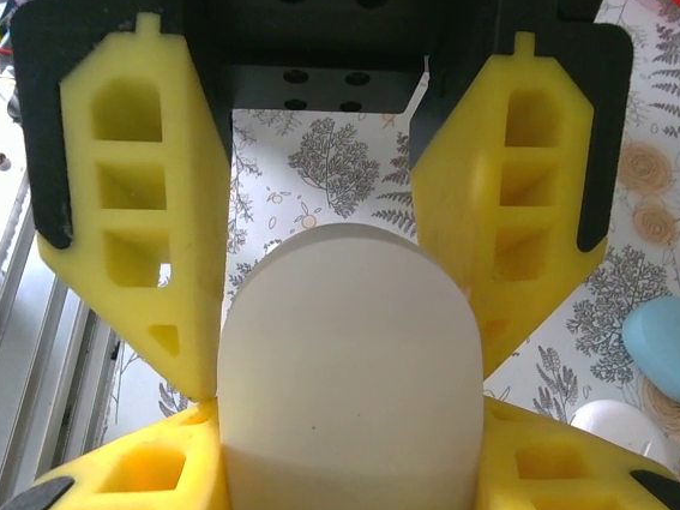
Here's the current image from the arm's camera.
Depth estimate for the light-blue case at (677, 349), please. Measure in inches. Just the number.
9.3

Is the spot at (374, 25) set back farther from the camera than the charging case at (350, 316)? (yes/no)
yes

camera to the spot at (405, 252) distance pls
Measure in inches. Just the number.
2.6

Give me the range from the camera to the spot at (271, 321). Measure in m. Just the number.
0.065

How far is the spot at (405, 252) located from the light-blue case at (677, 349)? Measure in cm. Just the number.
24.2

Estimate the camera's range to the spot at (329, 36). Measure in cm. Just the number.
10.3

